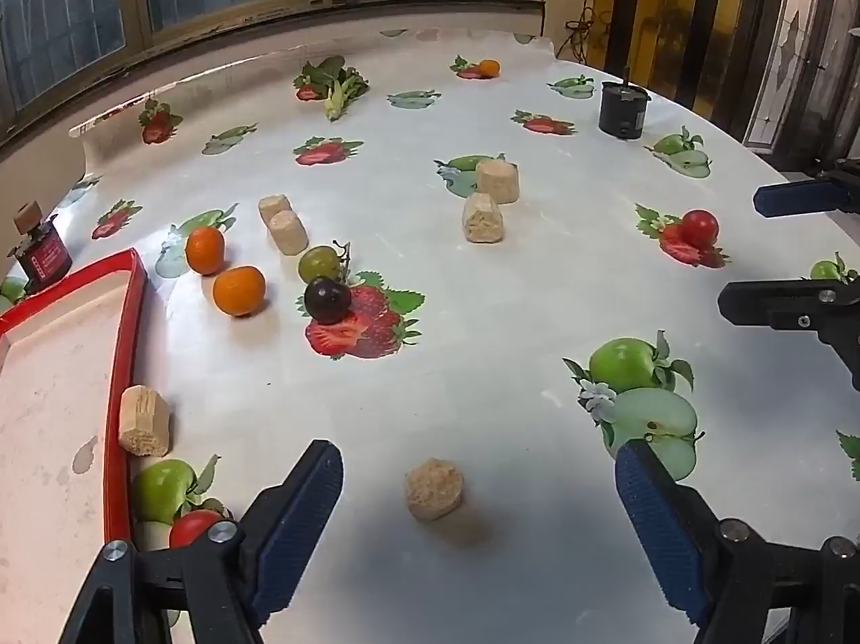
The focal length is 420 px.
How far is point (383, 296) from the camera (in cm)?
26.0
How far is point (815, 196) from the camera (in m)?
0.168
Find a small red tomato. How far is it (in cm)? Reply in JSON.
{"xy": [187, 527], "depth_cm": 13.1}
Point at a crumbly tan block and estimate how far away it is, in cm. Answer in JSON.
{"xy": [436, 484], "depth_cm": 16.5}
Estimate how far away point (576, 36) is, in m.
1.281
